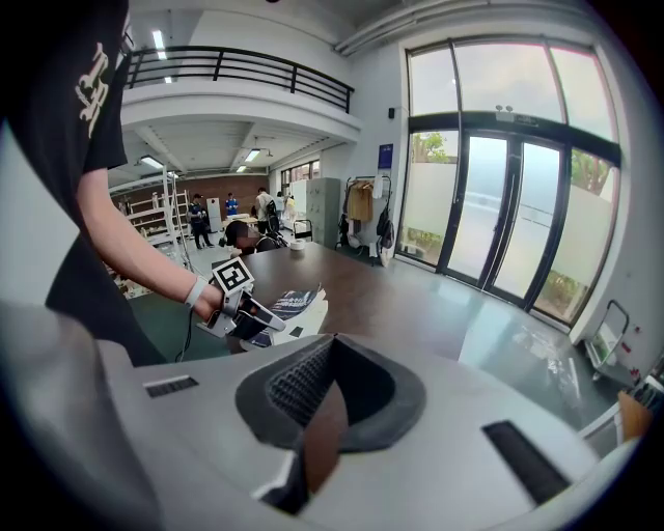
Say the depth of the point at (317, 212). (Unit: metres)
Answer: 3.776 metres.
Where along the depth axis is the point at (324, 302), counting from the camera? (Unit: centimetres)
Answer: 55.7 centimetres.
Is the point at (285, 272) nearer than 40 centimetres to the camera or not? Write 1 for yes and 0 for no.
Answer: 0
